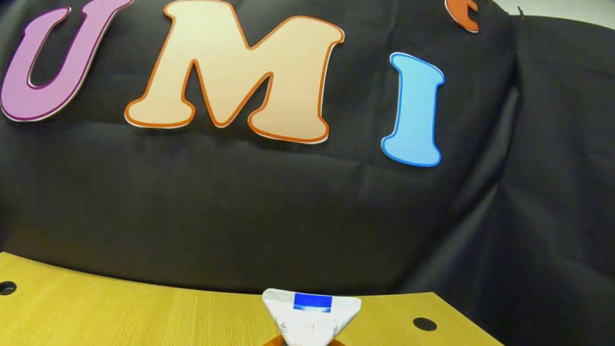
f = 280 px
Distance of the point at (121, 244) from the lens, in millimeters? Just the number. 406
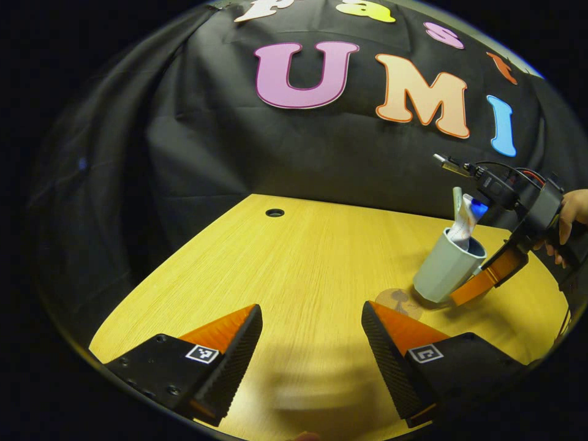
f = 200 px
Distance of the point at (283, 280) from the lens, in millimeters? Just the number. 308
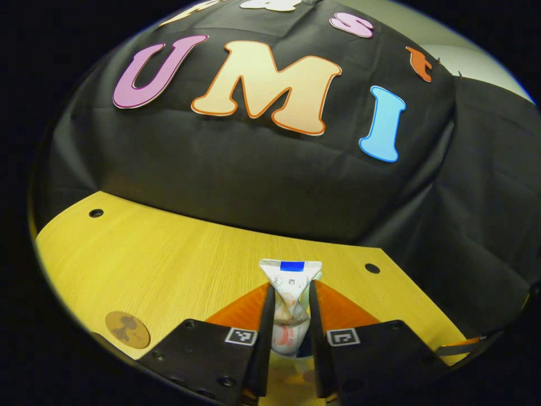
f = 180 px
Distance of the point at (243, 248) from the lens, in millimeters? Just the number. 429
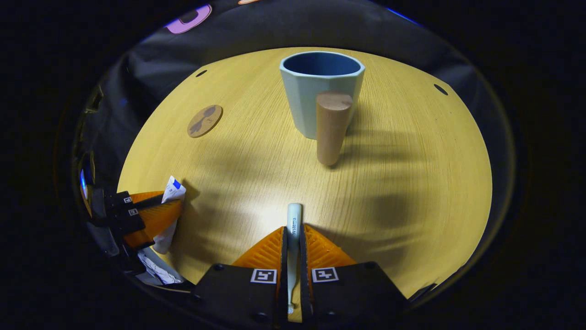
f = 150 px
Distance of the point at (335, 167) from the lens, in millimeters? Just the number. 163
